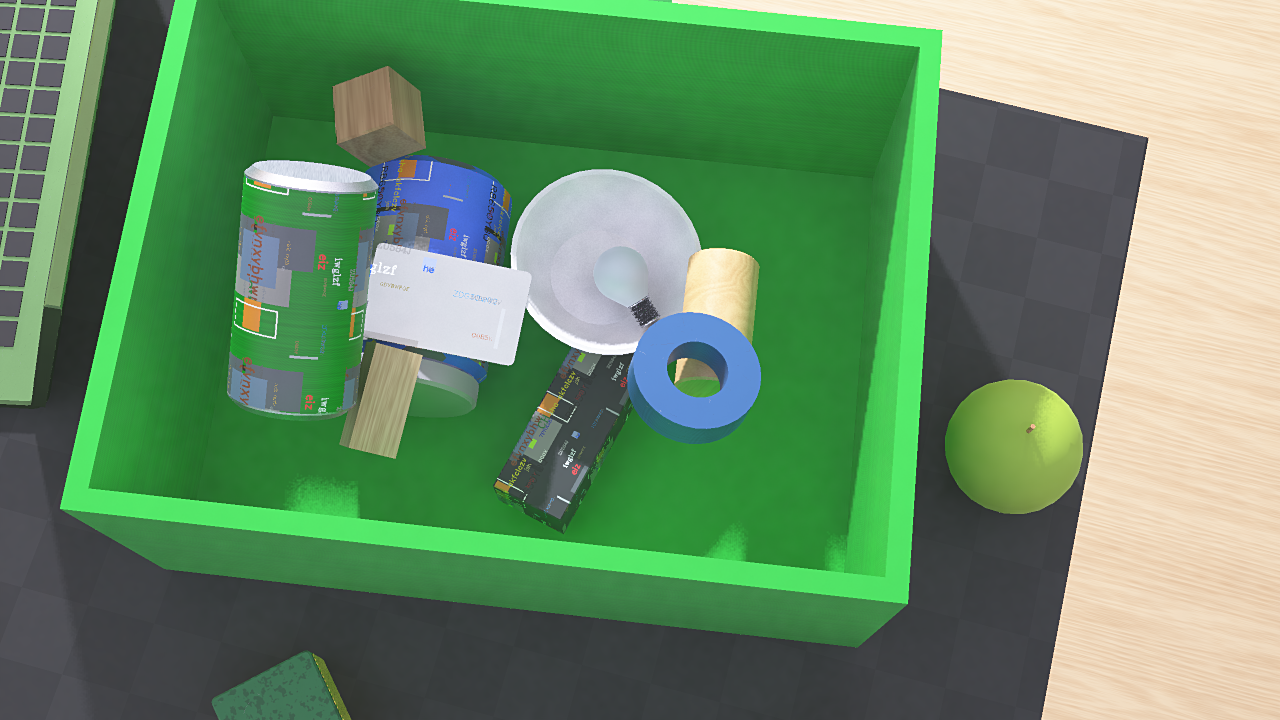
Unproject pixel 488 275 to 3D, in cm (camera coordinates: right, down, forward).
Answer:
(-8.3, -4.6, 84.8)

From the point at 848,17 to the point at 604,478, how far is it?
1279mm

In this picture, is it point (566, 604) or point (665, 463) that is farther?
point (665, 463)

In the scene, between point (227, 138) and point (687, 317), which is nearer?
point (687, 317)

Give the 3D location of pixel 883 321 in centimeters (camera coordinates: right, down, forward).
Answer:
(13.1, -2.1, 83.2)

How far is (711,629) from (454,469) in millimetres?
176

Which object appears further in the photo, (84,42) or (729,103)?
(84,42)

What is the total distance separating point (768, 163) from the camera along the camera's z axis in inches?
37.76

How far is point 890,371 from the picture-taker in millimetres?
782

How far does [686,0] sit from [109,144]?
3.908ft

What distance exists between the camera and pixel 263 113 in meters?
0.952

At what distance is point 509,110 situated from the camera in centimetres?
92.9

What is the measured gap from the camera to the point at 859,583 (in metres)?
0.721

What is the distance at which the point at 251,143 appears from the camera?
93.4cm

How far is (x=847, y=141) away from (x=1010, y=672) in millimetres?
321

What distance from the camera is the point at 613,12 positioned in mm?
809

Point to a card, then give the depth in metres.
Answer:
(446, 304), 0.842 metres

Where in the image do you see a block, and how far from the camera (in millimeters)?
[381, 400], 812 millimeters

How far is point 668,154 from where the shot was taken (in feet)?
3.159
